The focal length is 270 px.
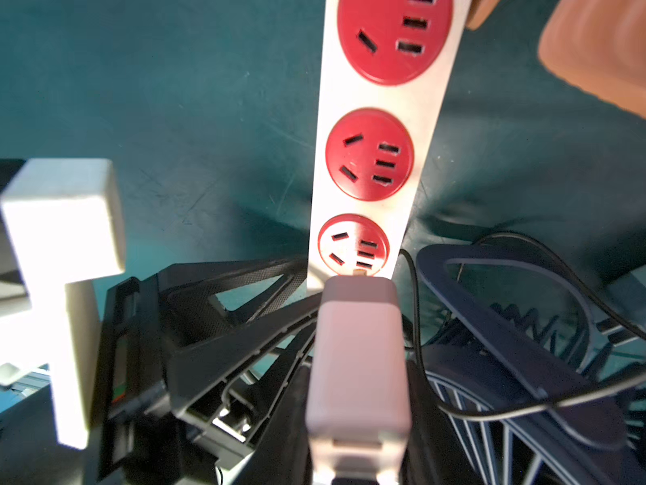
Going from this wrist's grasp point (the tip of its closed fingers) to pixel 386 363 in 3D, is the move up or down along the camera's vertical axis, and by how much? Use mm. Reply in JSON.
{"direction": "up", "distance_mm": 19}

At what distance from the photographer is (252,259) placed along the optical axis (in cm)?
18.8

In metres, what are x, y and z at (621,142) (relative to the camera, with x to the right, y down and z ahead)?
(0.128, -0.040, 0.105)

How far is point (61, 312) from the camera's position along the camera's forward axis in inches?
3.84

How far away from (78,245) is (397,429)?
107 mm

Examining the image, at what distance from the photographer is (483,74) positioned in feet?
0.348

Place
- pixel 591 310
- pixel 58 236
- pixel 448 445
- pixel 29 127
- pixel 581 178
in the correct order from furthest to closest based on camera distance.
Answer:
pixel 29 127, pixel 591 310, pixel 581 178, pixel 58 236, pixel 448 445

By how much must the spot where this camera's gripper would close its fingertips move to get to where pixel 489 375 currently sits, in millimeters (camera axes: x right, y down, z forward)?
(52, -1, 6)

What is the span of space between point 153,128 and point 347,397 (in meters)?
0.168

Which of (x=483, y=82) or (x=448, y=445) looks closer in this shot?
(x=448, y=445)

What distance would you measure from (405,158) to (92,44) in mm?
167

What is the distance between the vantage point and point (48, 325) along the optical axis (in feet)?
0.318

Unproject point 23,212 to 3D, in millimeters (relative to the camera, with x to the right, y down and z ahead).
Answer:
(-81, -8, 81)

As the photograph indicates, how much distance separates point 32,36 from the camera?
0.499 feet

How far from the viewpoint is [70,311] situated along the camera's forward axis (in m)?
0.100

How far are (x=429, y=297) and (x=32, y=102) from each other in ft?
0.879

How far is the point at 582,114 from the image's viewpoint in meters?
0.104

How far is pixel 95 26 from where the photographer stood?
0.140 m

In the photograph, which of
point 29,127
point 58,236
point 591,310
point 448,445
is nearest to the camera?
point 448,445

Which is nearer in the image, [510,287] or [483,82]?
[483,82]

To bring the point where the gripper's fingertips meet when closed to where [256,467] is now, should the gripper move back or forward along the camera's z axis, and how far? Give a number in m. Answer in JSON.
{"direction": "back", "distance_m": 0.039}

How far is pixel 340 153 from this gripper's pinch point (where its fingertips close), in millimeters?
84

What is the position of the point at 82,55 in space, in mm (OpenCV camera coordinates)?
(-125, -91, 150)

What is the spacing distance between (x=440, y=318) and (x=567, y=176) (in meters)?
0.106

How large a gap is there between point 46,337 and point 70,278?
0.020m

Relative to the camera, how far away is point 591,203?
0.120 metres
